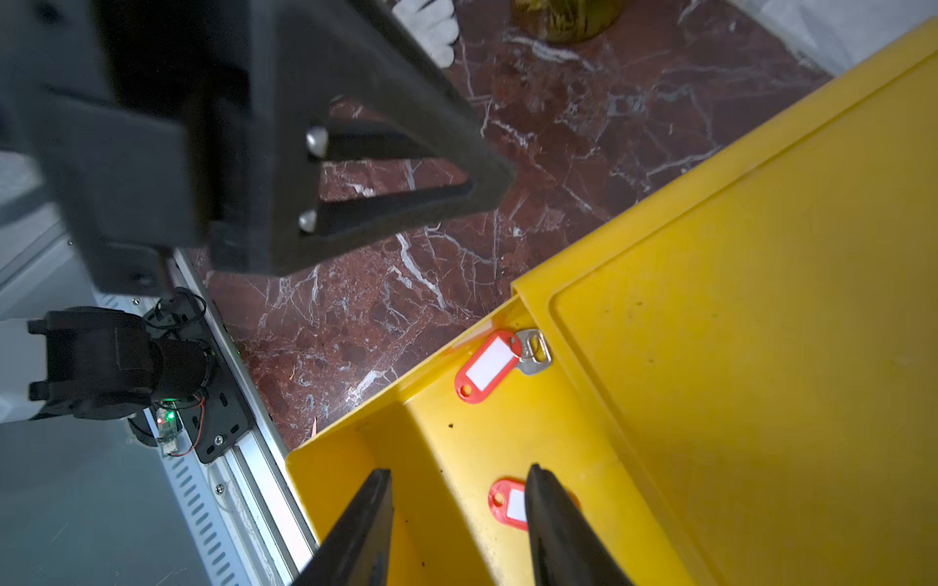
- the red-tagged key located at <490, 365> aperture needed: 2 centimeters
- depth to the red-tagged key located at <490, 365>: 20 centimeters
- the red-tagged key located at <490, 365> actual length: 5 centimeters
